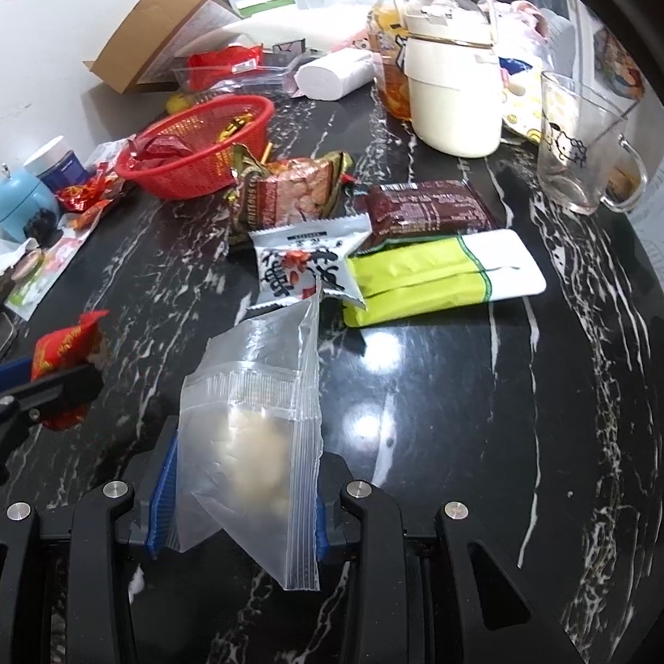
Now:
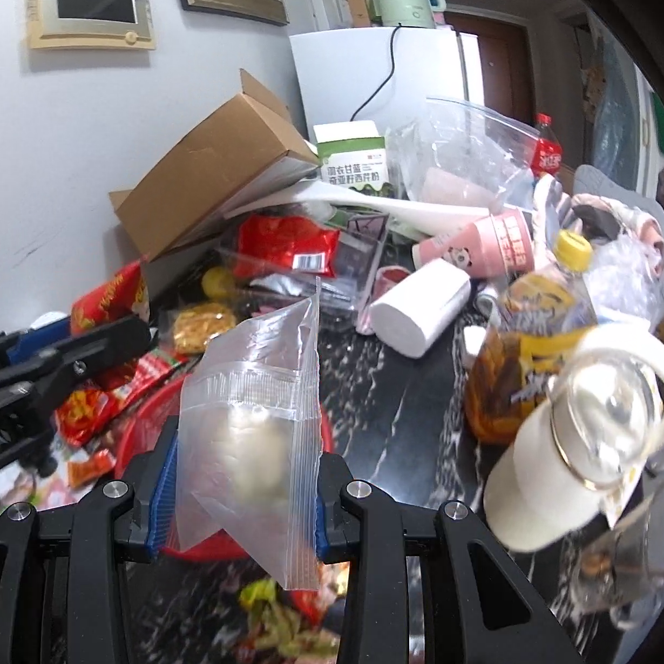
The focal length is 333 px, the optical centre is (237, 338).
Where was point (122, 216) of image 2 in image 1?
[96, 70]
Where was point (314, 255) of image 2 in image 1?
[247, 62]
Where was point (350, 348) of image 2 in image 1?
[287, 106]
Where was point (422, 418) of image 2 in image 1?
[351, 118]
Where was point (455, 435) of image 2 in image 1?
[381, 121]
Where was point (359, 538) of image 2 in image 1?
on the gripper
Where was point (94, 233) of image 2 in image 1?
[73, 93]
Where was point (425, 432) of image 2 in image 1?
[355, 122]
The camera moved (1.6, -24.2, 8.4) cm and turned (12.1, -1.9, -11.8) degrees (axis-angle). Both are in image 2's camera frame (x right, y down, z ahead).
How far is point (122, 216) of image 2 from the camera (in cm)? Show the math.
Same point in image 1: (96, 70)
Lens distortion: too large to triangulate
Depth by eye: about 40.3 cm
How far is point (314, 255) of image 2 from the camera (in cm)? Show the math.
Same point in image 1: (247, 62)
Lens distortion: too large to triangulate
Depth by eye: about 40.8 cm
